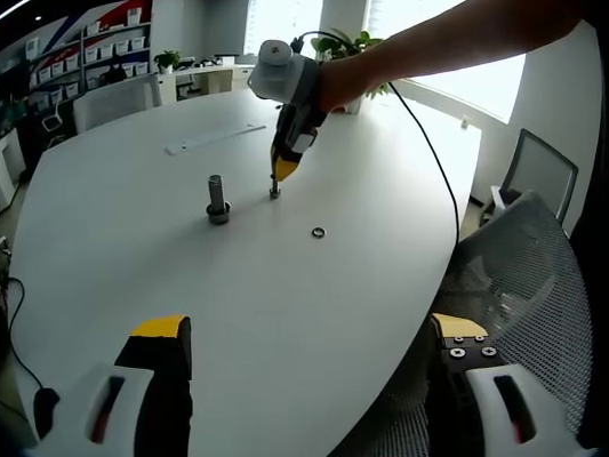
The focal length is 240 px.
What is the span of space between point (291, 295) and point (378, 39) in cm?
97.8

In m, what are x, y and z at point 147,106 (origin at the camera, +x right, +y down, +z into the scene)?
(-0.702, -0.534, 0.814)

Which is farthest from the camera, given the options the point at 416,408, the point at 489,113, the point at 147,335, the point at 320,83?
the point at 489,113

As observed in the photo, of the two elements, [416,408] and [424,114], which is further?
[424,114]

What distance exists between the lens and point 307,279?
0.28 meters

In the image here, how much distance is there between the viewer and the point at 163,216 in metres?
0.33

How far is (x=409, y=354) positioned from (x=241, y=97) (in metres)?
1.14

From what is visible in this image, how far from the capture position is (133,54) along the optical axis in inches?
107.26

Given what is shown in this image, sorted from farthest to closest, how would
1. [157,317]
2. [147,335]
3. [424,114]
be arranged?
[424,114]
[157,317]
[147,335]

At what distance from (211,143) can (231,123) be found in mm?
162

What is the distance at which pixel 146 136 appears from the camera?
57.4cm

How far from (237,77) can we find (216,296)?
11.390 feet

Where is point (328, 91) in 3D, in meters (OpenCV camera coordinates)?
(0.030, -0.167, 0.263)

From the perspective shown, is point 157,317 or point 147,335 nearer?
point 147,335

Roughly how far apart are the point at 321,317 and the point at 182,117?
0.83 m

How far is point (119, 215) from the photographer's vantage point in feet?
1.04

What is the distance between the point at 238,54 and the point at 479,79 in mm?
3943

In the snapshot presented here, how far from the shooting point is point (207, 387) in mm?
171

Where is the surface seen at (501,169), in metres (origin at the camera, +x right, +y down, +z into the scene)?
(1.970, -0.554, 1.778)

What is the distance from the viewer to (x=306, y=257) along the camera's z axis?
306mm

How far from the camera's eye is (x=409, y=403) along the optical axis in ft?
0.56

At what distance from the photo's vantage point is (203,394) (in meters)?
0.17

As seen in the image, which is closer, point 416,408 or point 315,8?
point 416,408
